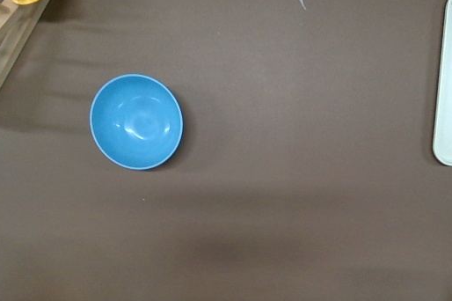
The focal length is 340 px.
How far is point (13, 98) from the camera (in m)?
0.54
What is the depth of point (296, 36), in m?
0.51
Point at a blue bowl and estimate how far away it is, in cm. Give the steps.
Pixel: (135, 115)
Edge pixels: (136, 74), (136, 169)
Size in pixels = 169 - 74 = 95 px
Physical size ≈ 13.7 cm
Depth = focal length × physical size / size in pixels = 340 × 13.7 / 95 = 49.0 cm
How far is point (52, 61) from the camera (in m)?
0.53
